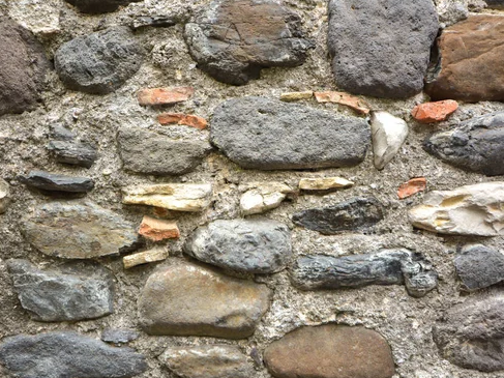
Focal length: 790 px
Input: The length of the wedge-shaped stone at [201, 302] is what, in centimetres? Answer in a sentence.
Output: Lengthwise, the wedge-shaped stone at [201, 302] comes in at around 22.9cm.
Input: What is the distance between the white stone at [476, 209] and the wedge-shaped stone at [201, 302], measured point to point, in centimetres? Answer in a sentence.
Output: The real-world distance between the white stone at [476, 209] and the wedge-shaped stone at [201, 302] is approximately 52.7cm.
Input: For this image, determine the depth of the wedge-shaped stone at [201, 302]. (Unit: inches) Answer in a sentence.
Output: The wedge-shaped stone at [201, 302] appears at a camera distance of 55.2in.
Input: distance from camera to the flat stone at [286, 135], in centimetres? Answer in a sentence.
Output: In camera coordinates, the flat stone at [286, 135] has a depth of 143.6cm.
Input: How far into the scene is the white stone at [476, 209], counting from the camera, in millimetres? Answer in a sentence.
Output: The estimated depth of the white stone at [476, 209] from the camera is 1438mm.
